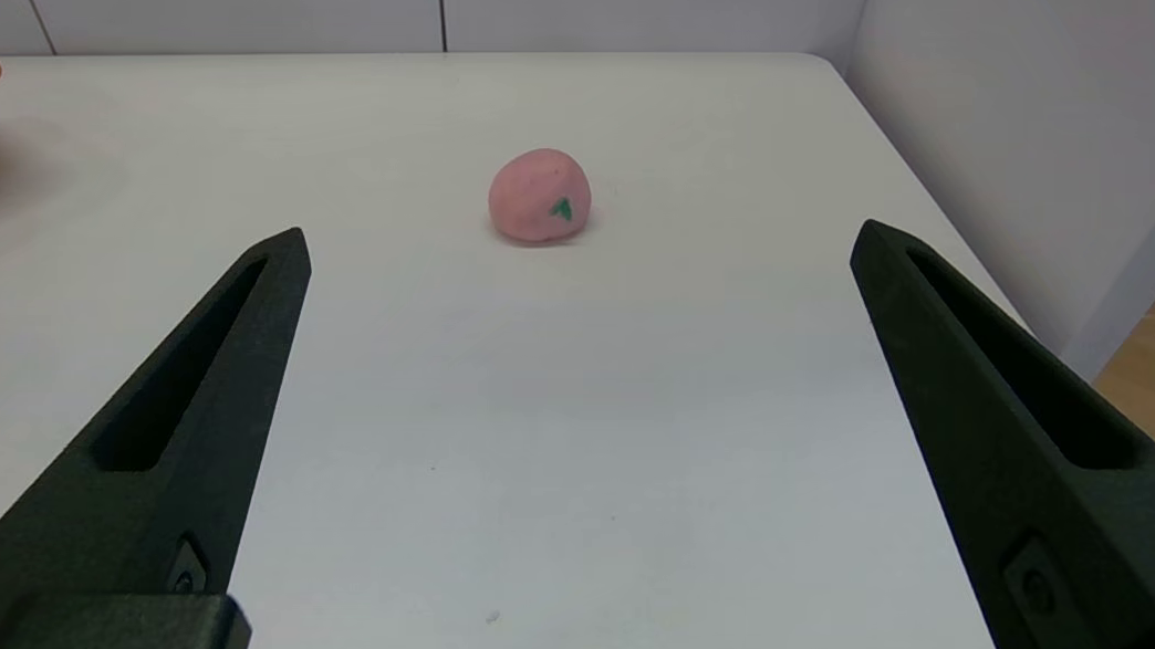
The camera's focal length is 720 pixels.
Q: I want to know how far the peach is from the camera.
A: roughly 16.1 inches
Q: Measure the width of the peach from the image.
A: roughly 2.4 inches
